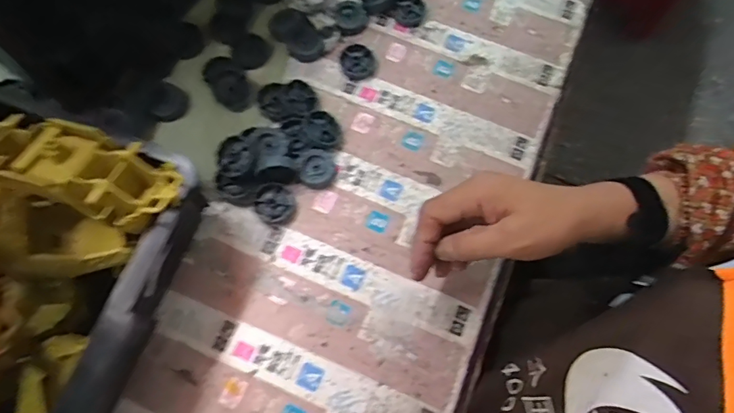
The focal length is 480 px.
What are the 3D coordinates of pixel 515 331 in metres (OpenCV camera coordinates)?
(0.154, 0.128, 0.499)

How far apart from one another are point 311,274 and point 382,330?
0.273ft

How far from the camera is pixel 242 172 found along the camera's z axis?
45.3cm

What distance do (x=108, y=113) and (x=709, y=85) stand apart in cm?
144.9

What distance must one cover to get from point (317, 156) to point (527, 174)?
21.5cm

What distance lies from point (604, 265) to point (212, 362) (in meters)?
0.350

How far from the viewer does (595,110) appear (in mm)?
1289

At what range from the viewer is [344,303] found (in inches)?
17.54

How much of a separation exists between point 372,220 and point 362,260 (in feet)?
0.134

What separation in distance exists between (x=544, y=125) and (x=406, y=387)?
0.299m

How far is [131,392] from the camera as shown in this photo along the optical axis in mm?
411

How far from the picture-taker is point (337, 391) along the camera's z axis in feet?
1.379

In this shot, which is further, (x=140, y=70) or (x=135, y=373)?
(x=140, y=70)

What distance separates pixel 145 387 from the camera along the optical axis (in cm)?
41.3

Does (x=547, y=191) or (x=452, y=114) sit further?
(x=452, y=114)

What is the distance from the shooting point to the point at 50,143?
1.147 ft

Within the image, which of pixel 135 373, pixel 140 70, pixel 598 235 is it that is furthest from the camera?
pixel 140 70

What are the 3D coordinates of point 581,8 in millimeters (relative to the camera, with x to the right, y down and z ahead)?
(239, -222, 541)

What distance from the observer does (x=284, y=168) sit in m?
0.449

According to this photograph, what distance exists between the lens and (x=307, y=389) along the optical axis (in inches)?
16.56

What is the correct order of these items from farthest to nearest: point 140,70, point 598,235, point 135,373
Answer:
point 140,70 → point 135,373 → point 598,235

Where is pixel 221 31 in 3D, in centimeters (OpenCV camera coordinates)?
(-15.6, -18.8, 52.0)
